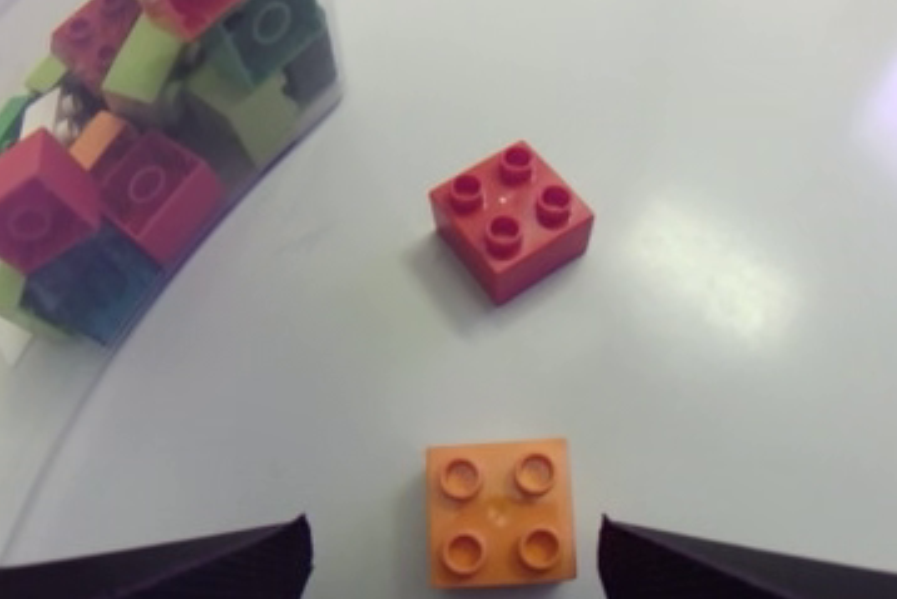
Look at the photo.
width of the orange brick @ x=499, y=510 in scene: 3.1 cm
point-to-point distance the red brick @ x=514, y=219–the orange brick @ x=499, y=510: 6.9 cm
